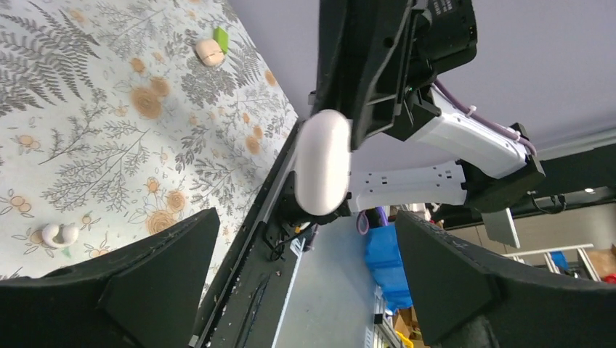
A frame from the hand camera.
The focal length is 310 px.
How far is the earbud at pixel x=52, y=228 displaced sideways from the gripper fingers? Measure in centimetres.
Answer:
24.0 cm left
How far forward until the jaws are level with the earbud at pixel x=52, y=228? Measure in centimetres.
Answer:
Around 6.8 cm
